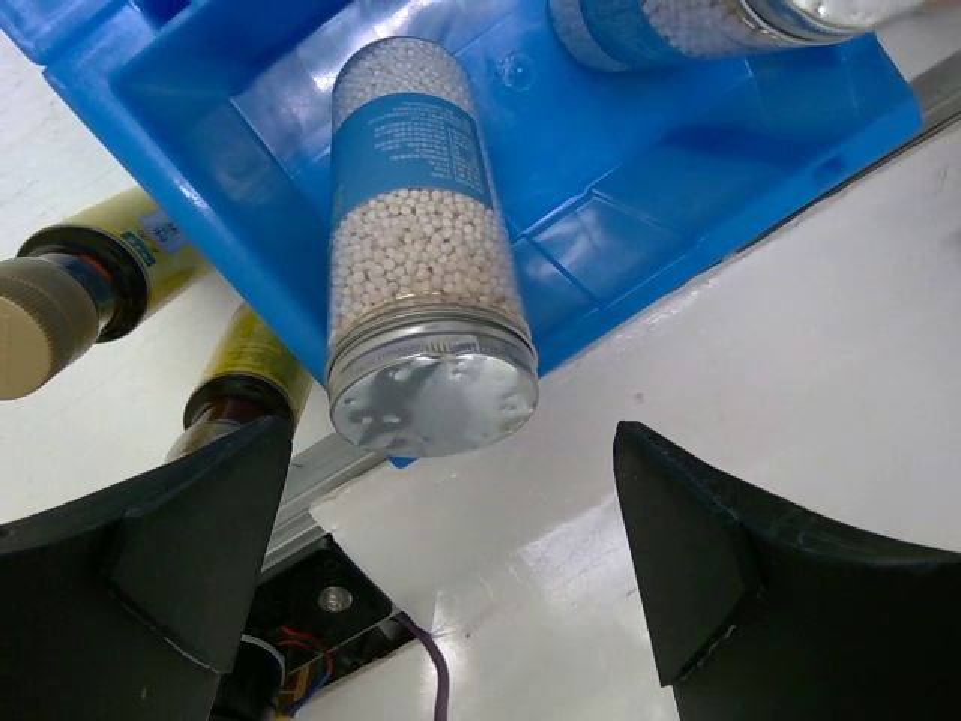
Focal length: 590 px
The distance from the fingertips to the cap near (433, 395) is one centimetre.
